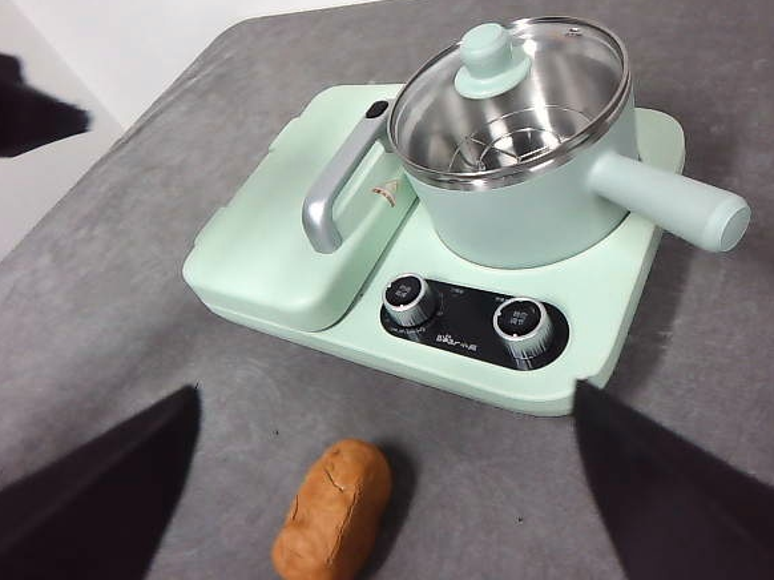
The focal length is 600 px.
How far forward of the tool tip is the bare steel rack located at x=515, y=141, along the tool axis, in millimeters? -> Around 278 millimeters
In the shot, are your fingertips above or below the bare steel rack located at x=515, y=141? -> Below
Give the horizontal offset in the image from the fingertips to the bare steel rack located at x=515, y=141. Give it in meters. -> Right 0.082 meters
